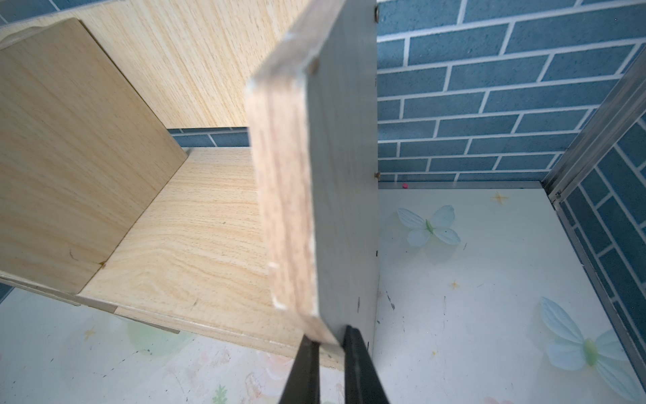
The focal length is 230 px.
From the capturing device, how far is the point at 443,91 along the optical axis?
361 mm

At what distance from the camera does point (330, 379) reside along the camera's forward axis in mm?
317

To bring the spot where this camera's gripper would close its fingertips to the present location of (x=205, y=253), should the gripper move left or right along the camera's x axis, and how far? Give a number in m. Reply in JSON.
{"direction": "left", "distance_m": 0.090}

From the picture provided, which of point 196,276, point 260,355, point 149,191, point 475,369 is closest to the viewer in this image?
point 196,276

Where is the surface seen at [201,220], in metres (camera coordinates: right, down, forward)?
(-0.103, 0.009, 0.188)

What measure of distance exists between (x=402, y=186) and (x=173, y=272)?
1.465 ft

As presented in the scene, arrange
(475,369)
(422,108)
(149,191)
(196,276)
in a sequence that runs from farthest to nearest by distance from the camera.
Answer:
(422,108) → (475,369) → (149,191) → (196,276)

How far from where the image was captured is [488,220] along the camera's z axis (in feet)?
1.368

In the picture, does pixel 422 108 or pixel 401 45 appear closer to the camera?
pixel 401 45

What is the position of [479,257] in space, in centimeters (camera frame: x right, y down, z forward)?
(26.2, 7.7, 38.2)

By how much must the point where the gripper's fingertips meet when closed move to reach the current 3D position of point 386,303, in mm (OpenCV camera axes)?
(99, 92, 268)

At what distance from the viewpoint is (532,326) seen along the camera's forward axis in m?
0.318

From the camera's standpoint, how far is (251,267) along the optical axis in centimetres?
15.6

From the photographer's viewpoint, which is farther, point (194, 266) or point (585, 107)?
point (585, 107)

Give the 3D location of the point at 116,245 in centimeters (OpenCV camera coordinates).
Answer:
(-17.3, 2.9, 18.8)

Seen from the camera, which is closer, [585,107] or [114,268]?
[114,268]

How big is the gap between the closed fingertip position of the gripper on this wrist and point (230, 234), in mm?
112

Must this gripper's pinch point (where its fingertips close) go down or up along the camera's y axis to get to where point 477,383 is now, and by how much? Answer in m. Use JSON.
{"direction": "down", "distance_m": 0.160}

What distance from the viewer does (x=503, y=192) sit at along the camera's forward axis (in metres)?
0.446

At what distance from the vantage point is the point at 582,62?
0.308 meters

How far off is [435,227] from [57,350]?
0.728 m

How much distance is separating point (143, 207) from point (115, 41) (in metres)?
0.120

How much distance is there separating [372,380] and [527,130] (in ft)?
1.650

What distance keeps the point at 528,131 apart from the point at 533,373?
35.1 cm

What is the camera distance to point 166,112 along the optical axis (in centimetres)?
20.3

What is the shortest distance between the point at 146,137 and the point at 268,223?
219mm

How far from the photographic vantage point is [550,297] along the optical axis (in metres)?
0.333
